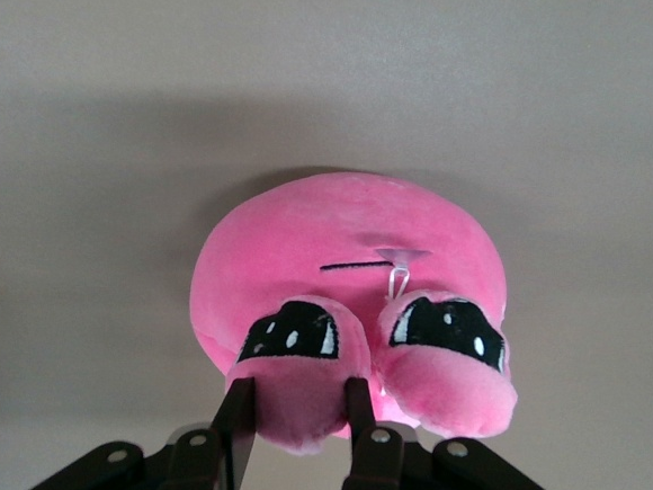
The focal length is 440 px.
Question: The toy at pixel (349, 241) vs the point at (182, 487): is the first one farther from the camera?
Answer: Yes.

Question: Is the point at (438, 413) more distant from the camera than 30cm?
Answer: No.

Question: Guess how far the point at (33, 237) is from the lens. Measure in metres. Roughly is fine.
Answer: 0.32m.

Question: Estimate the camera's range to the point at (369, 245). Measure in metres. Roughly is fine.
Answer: 0.20m.

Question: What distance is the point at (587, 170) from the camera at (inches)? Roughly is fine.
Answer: 12in.

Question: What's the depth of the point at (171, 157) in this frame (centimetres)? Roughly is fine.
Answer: 30cm.

